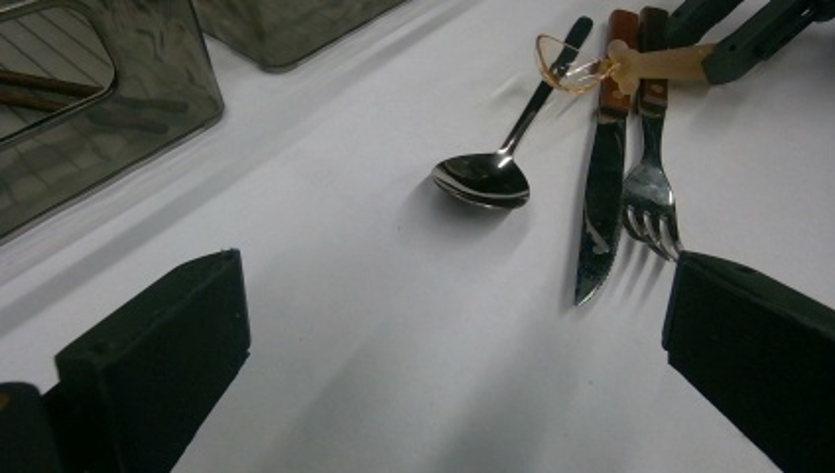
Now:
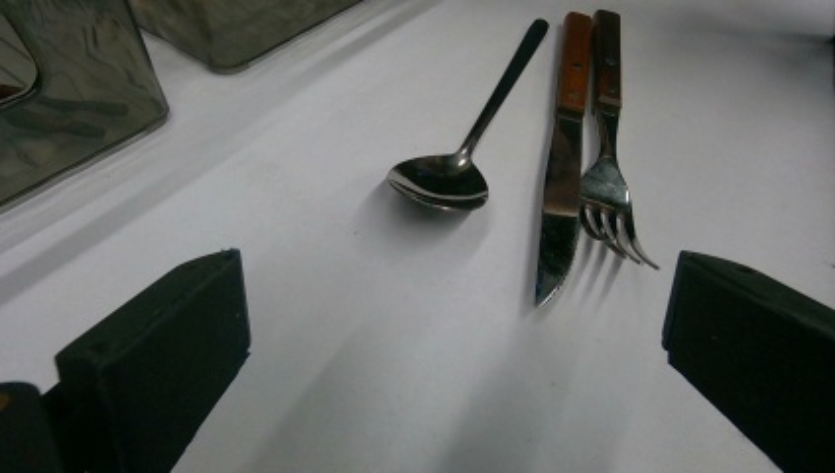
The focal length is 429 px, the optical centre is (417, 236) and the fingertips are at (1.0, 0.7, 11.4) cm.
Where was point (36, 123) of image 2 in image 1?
[110, 119]
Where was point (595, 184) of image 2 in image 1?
[638, 185]
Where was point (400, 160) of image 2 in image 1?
[444, 158]
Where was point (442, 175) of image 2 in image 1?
[484, 173]
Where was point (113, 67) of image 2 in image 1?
[176, 69]
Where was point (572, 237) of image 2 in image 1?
[613, 238]
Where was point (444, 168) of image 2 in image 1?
[486, 166]
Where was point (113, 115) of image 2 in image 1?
[175, 112]
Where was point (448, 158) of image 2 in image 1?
[490, 157]
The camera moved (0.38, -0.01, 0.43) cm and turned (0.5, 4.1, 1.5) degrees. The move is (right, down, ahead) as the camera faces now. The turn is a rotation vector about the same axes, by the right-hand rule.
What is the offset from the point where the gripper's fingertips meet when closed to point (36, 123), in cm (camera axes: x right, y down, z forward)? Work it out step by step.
Same point in image 1: (110, 119)
Lens distortion: small
With the camera's turn undone = (110, 119) rotated by (-0.5, -4.1, -1.5) degrees = (59, 125)
Disparity in x = 59 - 36 = 23 px
Pixels from centre = 59 - 417 = -358 px
Depth = (focal length × move right - pixels from centre × move ahead) / disparity = (429 × 0.38 - (-358) × 0.43) / 23 = (163.02 - (-153.94)) / 23 = 316.96 / 23 = 13.8 cm
Right of the camera ≈ -12.4 cm
Down from the camera ≈ -3.7 cm
Offset = (right, down, depth) - fingertips = (-12.4, -3.7, 13.8) - (1.0, 0.7, 11.4) = (-13.4, -4.4, 2.4) cm
If I closed now, would that point be between the fingertips? no
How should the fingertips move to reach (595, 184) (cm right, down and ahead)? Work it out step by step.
Same point in image 1: (638, 185)
Lens distortion: small
With the camera's turn undone = (638, 185) rotated by (-0.5, -4.1, -1.5) degrees = (599, 185)
Disparity in x = 599 - 595 = 4 px, too small to triangulate
Estimated depth ≈ 17.6 cm
Right of the camera = (x - centre x) × depth / focal length = (595 - 417) × 17.6 / 429 = 7.3 cm
Down from the camera = (y - centre y) × depth / focal length = (184 - 236) × 17.6 / 429 = -2.1 cm
Offset = (right, down, depth) - fingertips = (7.3, -2.1, 17.6) - (1.0, 0.7, 11.4) = (6.3, -2.8, 6.2) cm
If I closed now, would that point be between the fingertips? no
